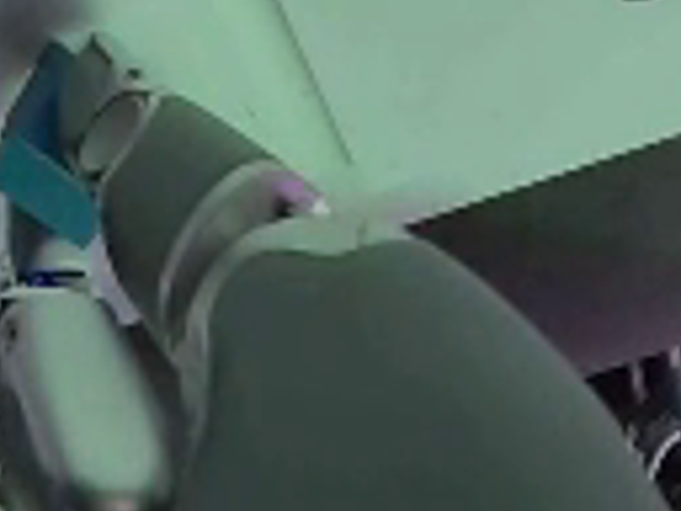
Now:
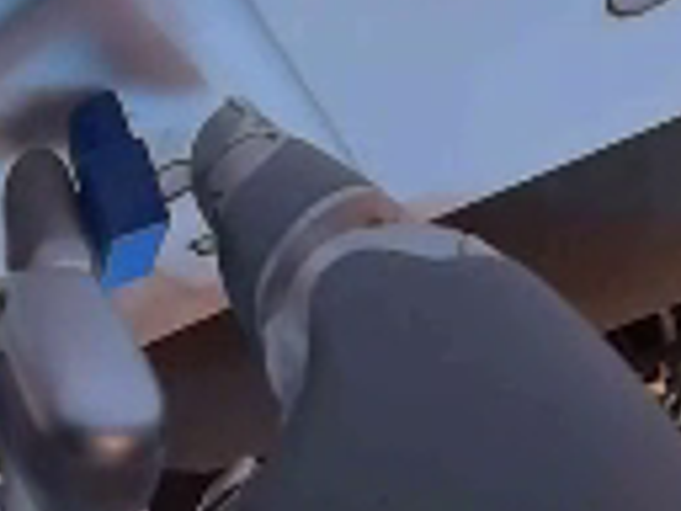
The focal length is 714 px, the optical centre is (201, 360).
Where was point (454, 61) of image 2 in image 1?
[450, 25]
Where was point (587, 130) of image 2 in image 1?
[580, 136]
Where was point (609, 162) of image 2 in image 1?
[598, 181]
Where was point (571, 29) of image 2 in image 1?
[575, 4]
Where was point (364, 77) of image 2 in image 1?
[354, 29]
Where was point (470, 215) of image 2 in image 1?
[451, 222]
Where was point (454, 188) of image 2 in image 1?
[440, 184]
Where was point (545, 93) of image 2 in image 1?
[541, 81]
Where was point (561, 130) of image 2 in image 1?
[554, 131]
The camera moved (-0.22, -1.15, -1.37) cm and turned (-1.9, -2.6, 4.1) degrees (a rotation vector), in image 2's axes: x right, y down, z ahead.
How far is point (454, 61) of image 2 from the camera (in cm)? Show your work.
Same point in image 1: (450, 25)
Lens distortion: too large to triangulate
Depth ~ 14.8 cm
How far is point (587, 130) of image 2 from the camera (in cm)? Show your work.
Same point in image 1: (580, 136)
Lens distortion: too large to triangulate
Depth ~ 20.2 cm
